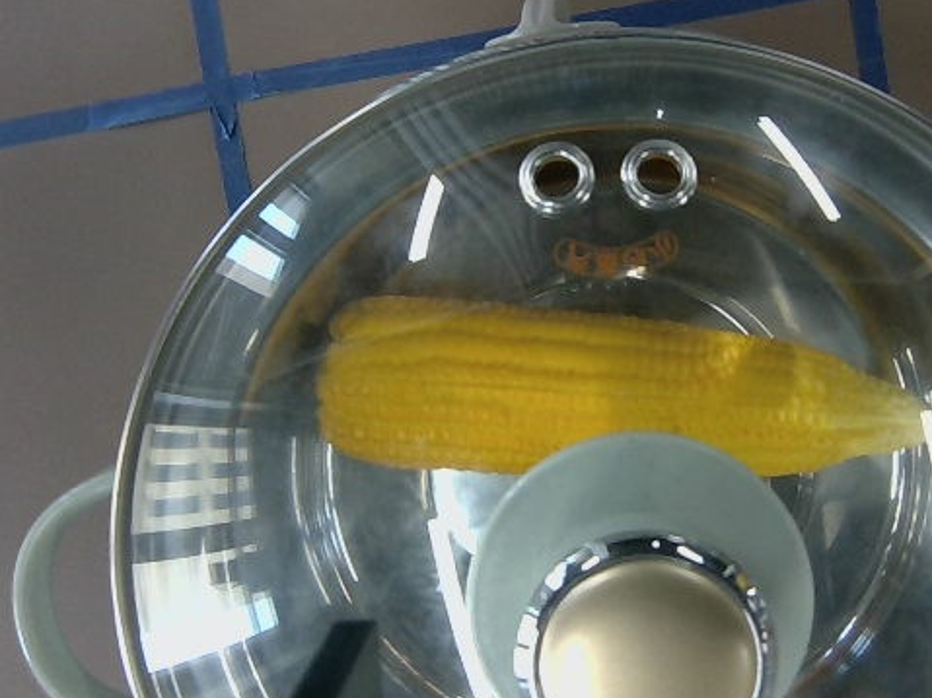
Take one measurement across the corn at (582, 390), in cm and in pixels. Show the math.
True span ≈ 17.4 cm
Endpoints: (320, 378), (920, 407)
Span in the image = √((920 − 320)² + (407 − 378)²) = 601 px
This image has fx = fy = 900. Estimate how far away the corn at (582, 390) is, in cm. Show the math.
Distance = focal length × true span ÷ span in the image = 900 × 17.4 ÷ 601 = 26.1 cm
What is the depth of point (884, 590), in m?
0.292
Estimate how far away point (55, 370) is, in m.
0.343
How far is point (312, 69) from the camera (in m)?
0.334
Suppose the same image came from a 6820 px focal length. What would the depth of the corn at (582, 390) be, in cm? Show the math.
Distance = focal length × true span ÷ span in the image = 6820 × 17.4 ÷ 601 = 197.5 cm
